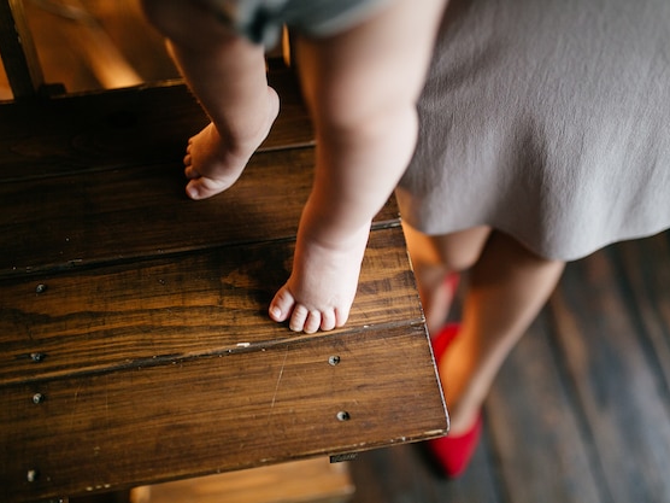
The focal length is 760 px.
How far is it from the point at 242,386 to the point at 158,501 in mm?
421

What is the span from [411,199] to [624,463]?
2.10ft

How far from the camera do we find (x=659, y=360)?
1.24 metres

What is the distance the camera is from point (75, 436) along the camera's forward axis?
2.09 ft

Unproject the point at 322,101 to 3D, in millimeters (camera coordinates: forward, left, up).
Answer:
(468, 8, 93)

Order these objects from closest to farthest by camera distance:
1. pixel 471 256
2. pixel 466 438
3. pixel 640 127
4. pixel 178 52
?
pixel 178 52 < pixel 640 127 < pixel 471 256 < pixel 466 438

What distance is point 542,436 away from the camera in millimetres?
1177

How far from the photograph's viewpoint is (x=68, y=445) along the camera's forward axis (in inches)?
24.9

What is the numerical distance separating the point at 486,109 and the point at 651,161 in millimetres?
161

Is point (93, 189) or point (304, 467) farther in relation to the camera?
point (304, 467)

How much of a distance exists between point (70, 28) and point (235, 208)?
890mm

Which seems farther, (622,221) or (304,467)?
(304,467)

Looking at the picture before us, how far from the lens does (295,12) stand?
0.42 m

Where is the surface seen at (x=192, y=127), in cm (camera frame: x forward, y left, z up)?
(80, 15, 13)

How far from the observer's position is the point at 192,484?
101cm

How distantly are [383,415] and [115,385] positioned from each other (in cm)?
24

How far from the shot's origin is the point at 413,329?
700mm

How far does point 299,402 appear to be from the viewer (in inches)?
25.9

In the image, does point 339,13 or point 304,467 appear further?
point 304,467

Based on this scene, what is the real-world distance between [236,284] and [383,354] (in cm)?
15

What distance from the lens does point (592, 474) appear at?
1150 millimetres

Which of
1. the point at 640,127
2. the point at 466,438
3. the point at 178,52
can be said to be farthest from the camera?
the point at 466,438

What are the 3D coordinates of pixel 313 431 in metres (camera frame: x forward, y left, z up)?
(0.65, 0.02, -0.15)
